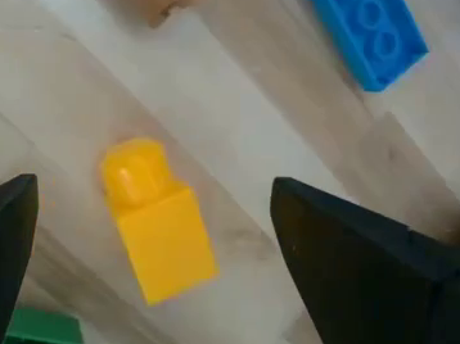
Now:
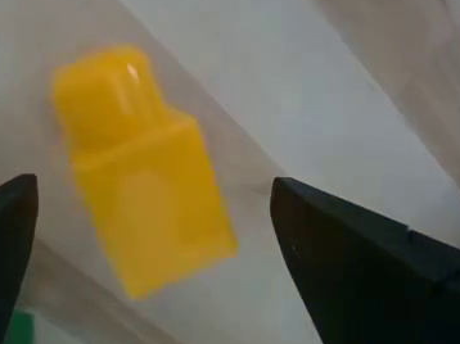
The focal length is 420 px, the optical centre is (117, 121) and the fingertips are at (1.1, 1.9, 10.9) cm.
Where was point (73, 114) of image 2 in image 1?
[114, 182]
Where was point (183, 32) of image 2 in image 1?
[186, 127]
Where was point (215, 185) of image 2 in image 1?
[206, 232]
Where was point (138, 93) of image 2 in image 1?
[156, 169]
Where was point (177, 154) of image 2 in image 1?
[183, 213]
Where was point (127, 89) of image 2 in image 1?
[150, 166]
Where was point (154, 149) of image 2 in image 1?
[170, 210]
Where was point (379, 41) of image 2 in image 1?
[320, 132]
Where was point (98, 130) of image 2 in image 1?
[130, 193]
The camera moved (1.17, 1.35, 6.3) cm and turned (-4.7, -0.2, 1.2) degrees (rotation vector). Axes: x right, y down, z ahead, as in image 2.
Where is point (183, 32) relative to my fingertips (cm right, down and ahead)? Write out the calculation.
Match in image 1: (186, 127)
Lens distortion: small
With the camera's turn undone = (186, 127) rotated by (4.7, 0.2, -1.2) degrees = (187, 91)
Disparity in y = 91 - 32 = 59 px
Pixels from centre = 91 - 121 = -30 px
Depth = (focal length · move down - pixels from centre · move ahead) / disparity = (420 · 1.35 - (-30) · 6.3) / 59 = (567 - (-189)) / 59 = 756 / 59 = 12.8 cm
Right of the camera = (x - centre x) · depth / focal length = (183 - 117) · 12.8 / 420 = 2.0 cm
Down from the camera = (y - centre y) · depth / focal length = (32 - 121) · 12.8 / 420 = -2.7 cm
From the fingertips = (right, down, depth) - fingertips = (2.0, -2.7, 12.8) - (1.1, 1.9, 10.9) = (0.9, -4.6, 1.9) cm
Between the fingers? no
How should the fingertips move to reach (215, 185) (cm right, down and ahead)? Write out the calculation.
Match in image 1: (206, 232)
Lens distortion: small
With the camera's turn undone = (206, 232) rotated by (4.7, 0.2, -1.2) degrees = (208, 194)
Disparity in y = 194 - 185 = 9 px, too small to triangulate
Estimated depth ≈ 10.1 cm
Right of the camera = (x - centre x) · depth / focal length = (215 - 117) · 10.1 / 420 = 2.4 cm
Down from the camera = (y - centre y) · depth / focal length = (185 - 121) · 10.1 / 420 = 1.5 cm
From the fingertips = (right, down, depth) - fingertips = (2.4, 1.5, 10.1) - (1.1, 1.9, 10.9) = (1.3, -0.4, -0.8) cm
Between the fingers? yes
